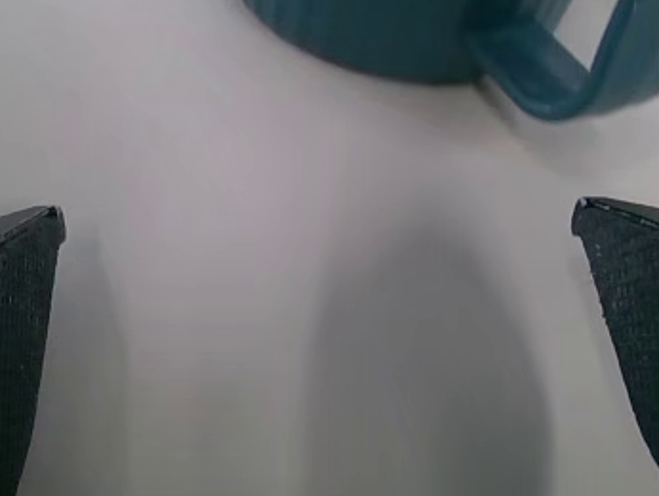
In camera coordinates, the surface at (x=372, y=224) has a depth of 12.4 centimetres.
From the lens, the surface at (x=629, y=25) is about 11.3 centimetres away.
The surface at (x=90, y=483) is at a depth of 9.0 centimetres.
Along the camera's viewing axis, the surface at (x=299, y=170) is 12.9 centimetres out.
